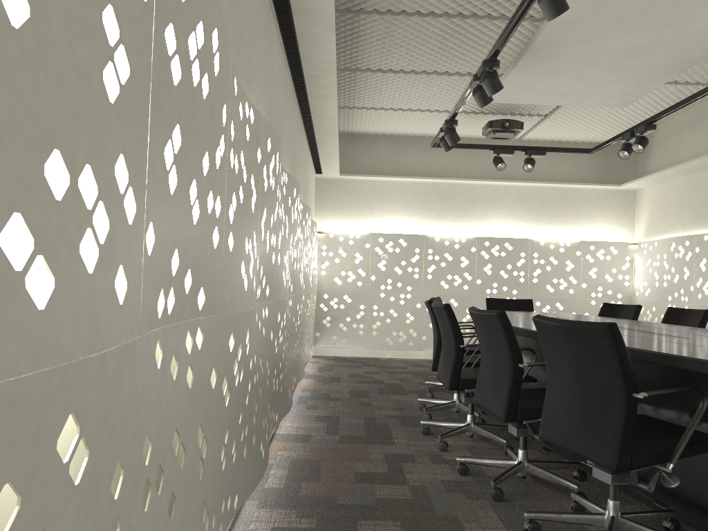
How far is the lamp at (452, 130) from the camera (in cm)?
453.7
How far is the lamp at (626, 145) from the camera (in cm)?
473.6
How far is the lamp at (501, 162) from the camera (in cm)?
540.9
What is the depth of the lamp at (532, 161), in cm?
542.3
